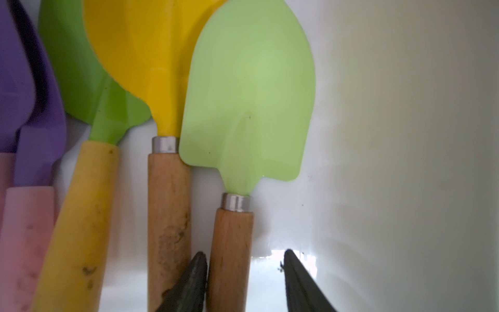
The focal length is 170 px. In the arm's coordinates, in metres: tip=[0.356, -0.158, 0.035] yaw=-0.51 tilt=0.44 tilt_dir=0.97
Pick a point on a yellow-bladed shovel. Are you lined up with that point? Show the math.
Yellow-bladed shovel: pixel (140, 54)
Where the gripper would land: (245, 258)
Error right in the picture ≈ -0.049 m
Error up in the picture ≈ 0.098 m
Picture right, in the arm's axes = (cos(yaw), sin(yaw)) = (cos(-0.51), sin(-0.51)) = (0.873, -0.488)
Picture up, in the arm's axes = (-sin(yaw), cos(yaw)) = (0.488, 0.873)
Move = error right * picture right + error up * picture up = -0.049 * (0.873, -0.488) + 0.098 * (0.488, 0.873) = (0.005, 0.109) m
New position = tip + move = (0.356, -0.158) + (0.005, 0.109) = (0.361, -0.049) m
Distance to move = sqrt(0.005^2 + 0.109^2) = 0.109 m
Lined up (within 0.02 m)? 0.109 >= 0.02, so no
